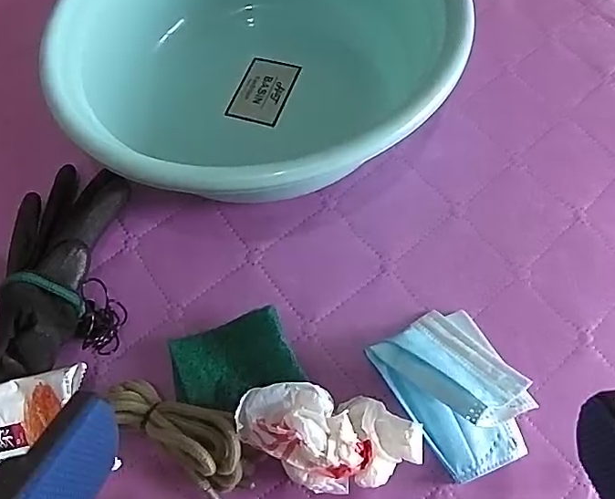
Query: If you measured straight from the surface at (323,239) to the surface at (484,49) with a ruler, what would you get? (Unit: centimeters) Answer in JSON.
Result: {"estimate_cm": 20.5}
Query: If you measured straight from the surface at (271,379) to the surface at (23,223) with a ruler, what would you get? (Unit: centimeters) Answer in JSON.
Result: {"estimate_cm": 19.3}
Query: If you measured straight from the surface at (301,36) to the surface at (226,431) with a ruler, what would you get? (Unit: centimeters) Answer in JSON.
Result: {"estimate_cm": 29.6}
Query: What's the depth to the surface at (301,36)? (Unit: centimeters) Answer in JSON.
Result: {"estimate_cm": 41.3}
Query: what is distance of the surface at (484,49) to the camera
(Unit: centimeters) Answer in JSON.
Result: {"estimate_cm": 40.5}
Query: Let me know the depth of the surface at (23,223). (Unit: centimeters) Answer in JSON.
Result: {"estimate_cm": 33.8}
